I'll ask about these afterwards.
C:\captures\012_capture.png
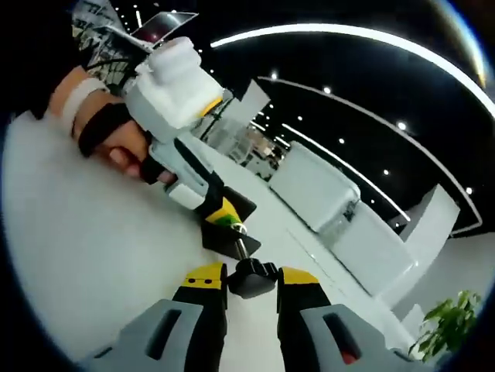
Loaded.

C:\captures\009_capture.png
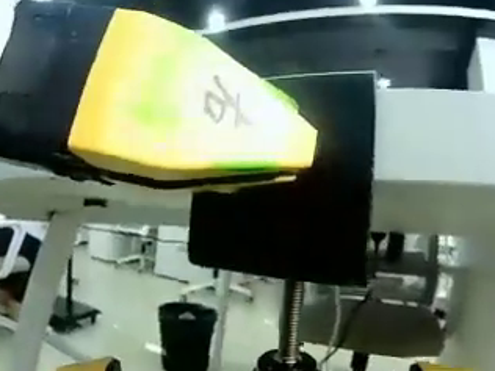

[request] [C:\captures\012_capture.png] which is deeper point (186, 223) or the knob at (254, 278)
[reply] Point (186, 223) is the more distant one.
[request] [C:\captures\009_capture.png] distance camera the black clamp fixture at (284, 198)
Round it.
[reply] It's about 3 inches away.
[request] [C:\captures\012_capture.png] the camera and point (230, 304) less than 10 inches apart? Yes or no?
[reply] yes
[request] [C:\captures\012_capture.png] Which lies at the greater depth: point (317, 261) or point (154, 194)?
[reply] Point (317, 261), it's more distant.
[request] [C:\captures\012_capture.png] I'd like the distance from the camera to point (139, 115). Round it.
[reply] I'd say 4 inches.
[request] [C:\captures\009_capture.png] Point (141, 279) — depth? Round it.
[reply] The camera is 120 inches from point (141, 279).
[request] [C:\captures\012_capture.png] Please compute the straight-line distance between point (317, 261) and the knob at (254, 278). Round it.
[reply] Best guess: 14 inches.
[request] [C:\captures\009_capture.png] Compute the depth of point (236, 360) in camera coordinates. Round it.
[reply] It's roughly 57 inches from the lens.
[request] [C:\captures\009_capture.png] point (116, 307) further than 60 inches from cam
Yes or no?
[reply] yes
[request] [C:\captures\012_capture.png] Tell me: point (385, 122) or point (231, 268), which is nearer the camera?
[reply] Pretty sure it's point (231, 268).
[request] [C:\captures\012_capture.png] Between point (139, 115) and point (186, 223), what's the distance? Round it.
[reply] Around 5 inches.
